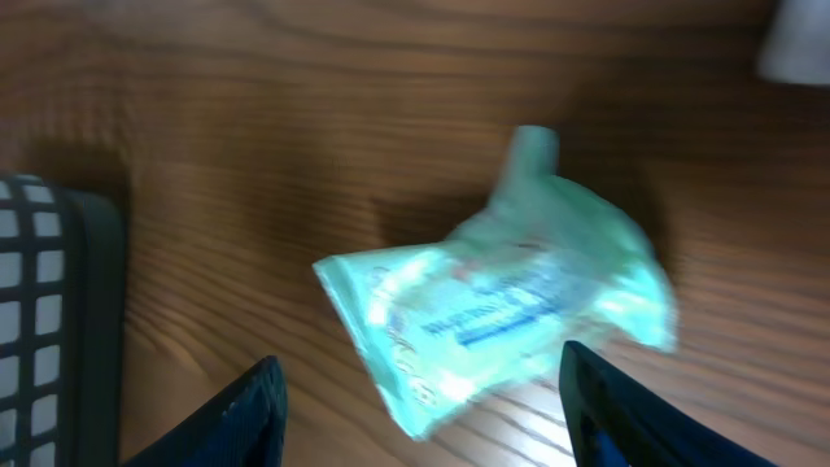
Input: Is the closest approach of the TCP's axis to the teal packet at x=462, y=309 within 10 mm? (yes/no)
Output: no
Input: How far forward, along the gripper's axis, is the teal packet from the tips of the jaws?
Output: 46 mm
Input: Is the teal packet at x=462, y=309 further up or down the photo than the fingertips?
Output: up
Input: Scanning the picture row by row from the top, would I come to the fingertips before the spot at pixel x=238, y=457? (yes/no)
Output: yes
